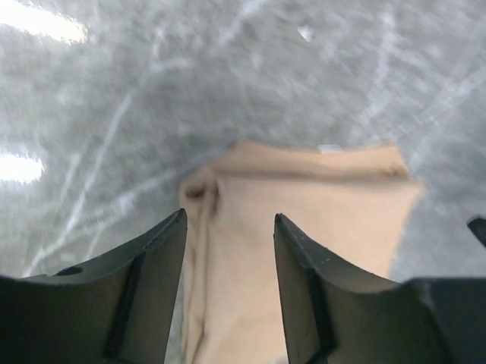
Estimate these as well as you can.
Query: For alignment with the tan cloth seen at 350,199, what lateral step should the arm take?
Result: Right: 10.4 cm.
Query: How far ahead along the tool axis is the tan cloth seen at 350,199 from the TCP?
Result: 8.1 cm.
